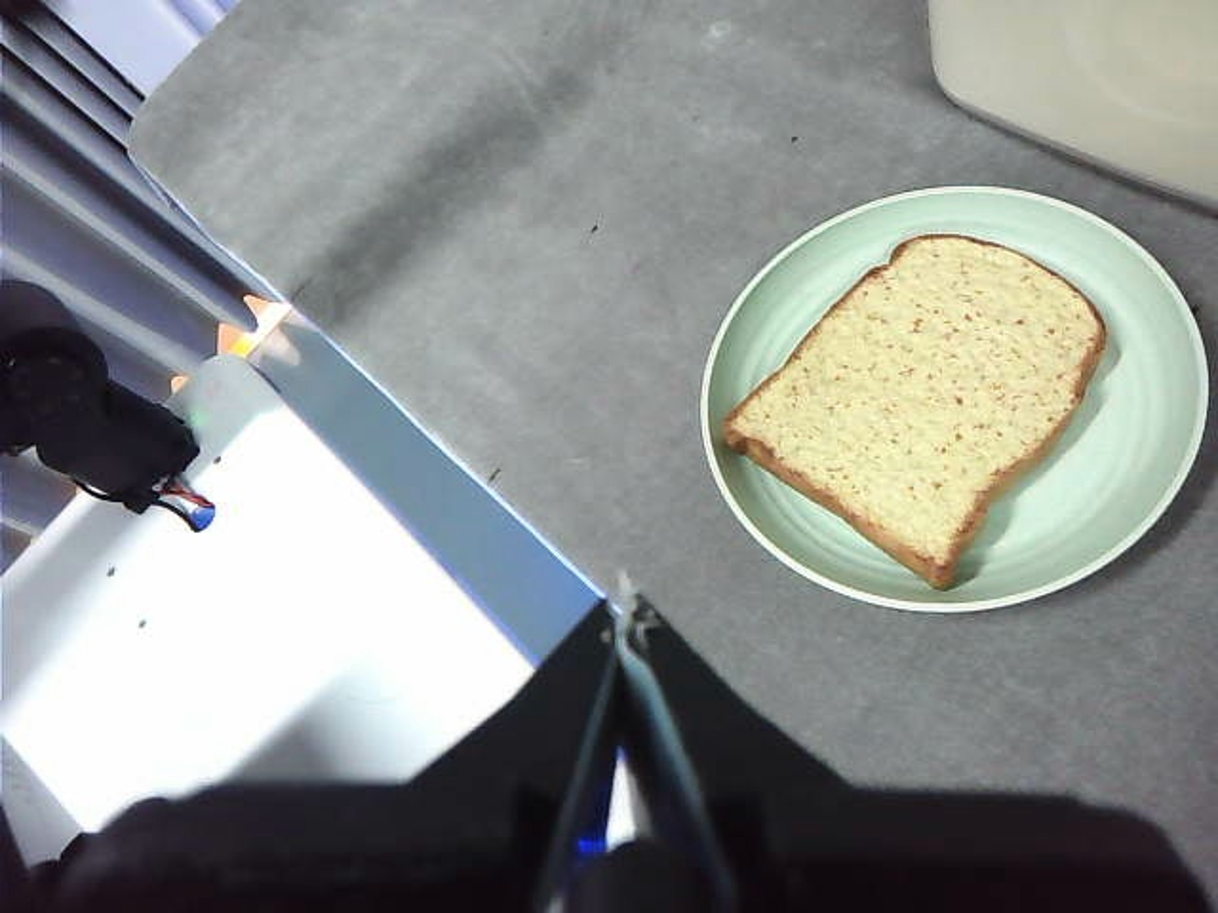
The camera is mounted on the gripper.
(1) Judging by the image, how wide do you think the bread is?
Solution: 10.9 centimetres
(2) What distance is there between the plate seen at (1123, 457) and the bread seen at (941, 379)?
Solution: 7.6 centimetres
